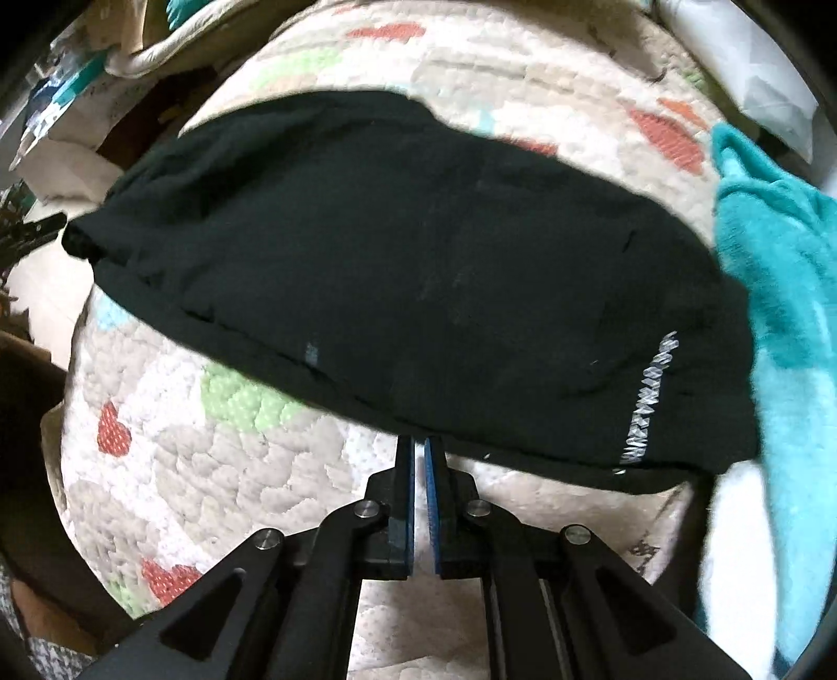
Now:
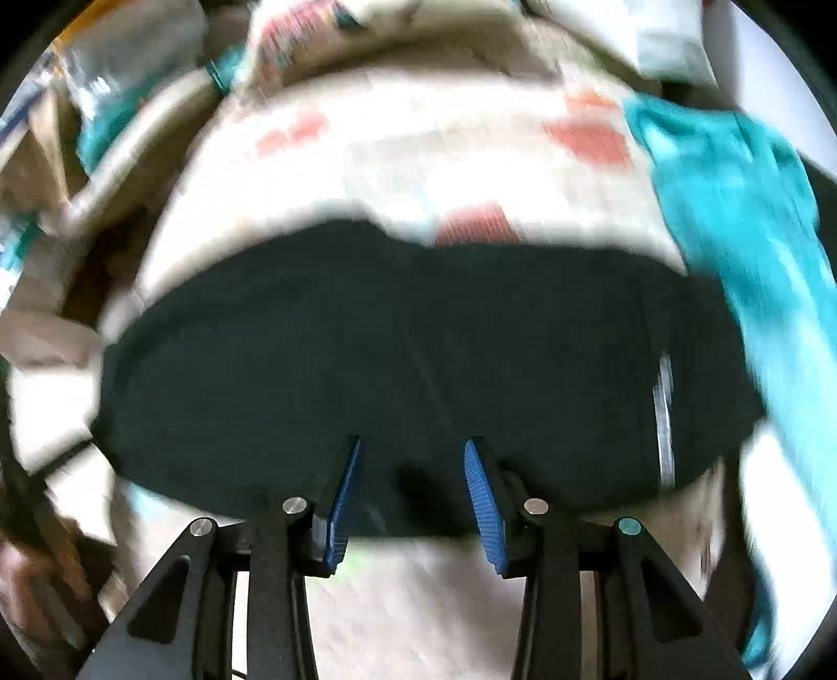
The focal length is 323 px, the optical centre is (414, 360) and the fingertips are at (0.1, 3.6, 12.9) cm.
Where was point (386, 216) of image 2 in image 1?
[444, 117]
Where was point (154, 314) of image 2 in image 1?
[191, 137]
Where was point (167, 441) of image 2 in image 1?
[157, 252]
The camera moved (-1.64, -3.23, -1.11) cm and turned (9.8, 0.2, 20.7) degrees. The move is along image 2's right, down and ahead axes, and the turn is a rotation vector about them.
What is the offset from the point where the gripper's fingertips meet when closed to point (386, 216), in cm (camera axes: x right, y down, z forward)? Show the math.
Match in image 1: (444, 117)
Lens distortion: too large to triangulate
Depth by eye ~ 23.7 cm
Right of the camera ~ -2.2 cm
Down from the camera ~ -11.4 cm
Offset = (right, down, depth) - fingertips = (-2.2, -11.4, 23.7) - (0.1, 3.6, 12.9) = (-2.3, -15.0, 10.8) cm
Would the fingertips close on that exact spot? no
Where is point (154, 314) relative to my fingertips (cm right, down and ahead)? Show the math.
Match in image 1: (191, 137)
Lens distortion: too large to triangulate
Depth by eye ~ 19.7 cm
Right of the camera ~ -21.1 cm
Down from the camera ~ -3.7 cm
Offset = (right, down, depth) - fingertips = (-21.1, -3.7, 19.7) - (0.1, 3.6, 12.9) = (-21.2, -7.3, 6.8) cm
Would the fingertips close on that exact spot? no
